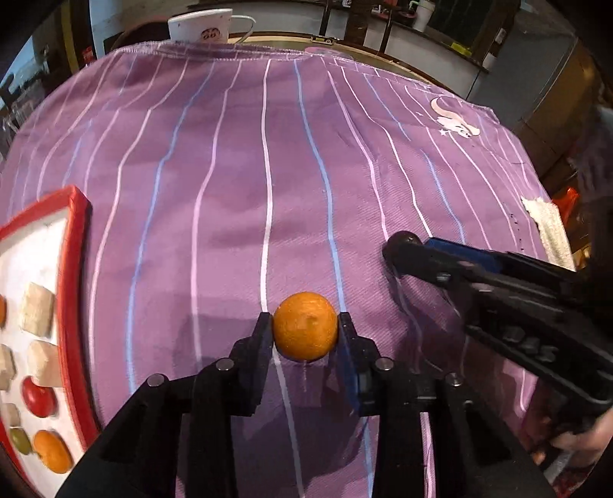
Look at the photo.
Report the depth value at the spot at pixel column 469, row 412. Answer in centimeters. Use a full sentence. From the lens, the spot at pixel column 469, row 412 is about 4.8 cm away.
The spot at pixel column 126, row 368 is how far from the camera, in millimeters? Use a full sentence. Seen from the camera, the spot at pixel column 126, row 368 lies at a depth of 96 mm.
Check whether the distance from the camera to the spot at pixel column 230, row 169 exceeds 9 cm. Yep.
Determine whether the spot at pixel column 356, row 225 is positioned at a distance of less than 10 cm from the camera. Nope.
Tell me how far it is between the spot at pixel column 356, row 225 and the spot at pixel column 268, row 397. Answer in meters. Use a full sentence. As the crow flies, the spot at pixel column 356, row 225 to the spot at pixel column 268, row 397 is 0.124 m.
